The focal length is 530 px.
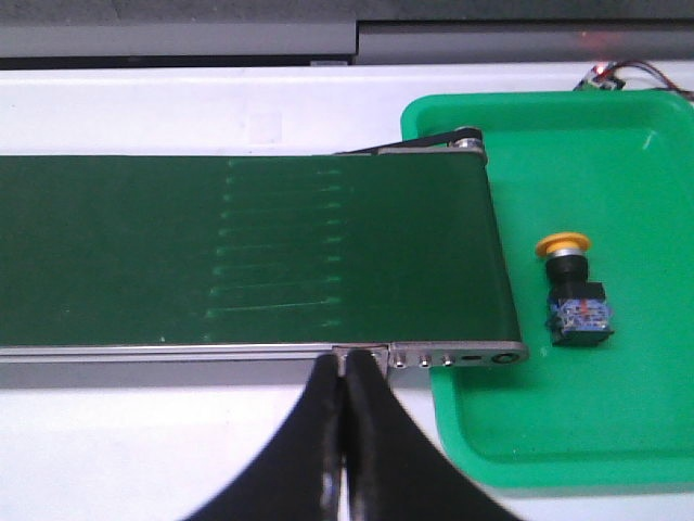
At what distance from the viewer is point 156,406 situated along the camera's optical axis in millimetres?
358

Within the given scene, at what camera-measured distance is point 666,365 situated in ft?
1.218

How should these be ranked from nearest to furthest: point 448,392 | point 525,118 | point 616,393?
point 448,392, point 616,393, point 525,118

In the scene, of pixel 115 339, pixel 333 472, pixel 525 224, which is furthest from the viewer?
pixel 525 224

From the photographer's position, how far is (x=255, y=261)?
338 millimetres

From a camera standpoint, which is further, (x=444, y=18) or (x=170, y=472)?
(x=444, y=18)

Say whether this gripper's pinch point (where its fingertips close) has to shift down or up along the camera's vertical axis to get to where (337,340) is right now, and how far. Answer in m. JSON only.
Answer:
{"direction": "down", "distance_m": 0.022}

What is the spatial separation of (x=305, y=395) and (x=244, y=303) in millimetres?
236

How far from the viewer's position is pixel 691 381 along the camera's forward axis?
14.35 inches

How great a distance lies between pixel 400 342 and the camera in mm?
308

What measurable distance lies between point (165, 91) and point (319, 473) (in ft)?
1.689

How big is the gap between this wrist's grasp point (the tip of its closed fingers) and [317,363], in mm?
16

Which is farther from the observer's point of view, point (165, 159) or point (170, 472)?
point (165, 159)

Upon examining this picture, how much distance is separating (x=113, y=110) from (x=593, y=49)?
0.475 meters

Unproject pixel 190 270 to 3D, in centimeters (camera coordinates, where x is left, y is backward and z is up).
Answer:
(9.6, -33.4, -1.4)

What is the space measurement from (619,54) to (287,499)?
1.984ft

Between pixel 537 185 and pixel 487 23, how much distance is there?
0.180 meters

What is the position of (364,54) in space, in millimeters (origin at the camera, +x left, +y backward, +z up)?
(-22, -548, 197)

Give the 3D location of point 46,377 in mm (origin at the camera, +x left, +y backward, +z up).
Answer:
(201, -364, -87)

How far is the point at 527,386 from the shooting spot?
36.2 centimetres

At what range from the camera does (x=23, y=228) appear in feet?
1.146

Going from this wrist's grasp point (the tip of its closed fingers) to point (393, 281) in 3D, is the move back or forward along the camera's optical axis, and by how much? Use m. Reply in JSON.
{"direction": "forward", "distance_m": 0.214}

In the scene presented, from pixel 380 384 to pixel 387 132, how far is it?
420 millimetres

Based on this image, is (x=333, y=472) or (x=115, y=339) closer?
(x=333, y=472)

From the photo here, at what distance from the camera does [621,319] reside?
0.390m

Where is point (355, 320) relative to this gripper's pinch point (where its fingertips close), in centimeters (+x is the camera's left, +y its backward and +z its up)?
(-0.4, -20.0, -1.1)

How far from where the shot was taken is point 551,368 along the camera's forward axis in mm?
369
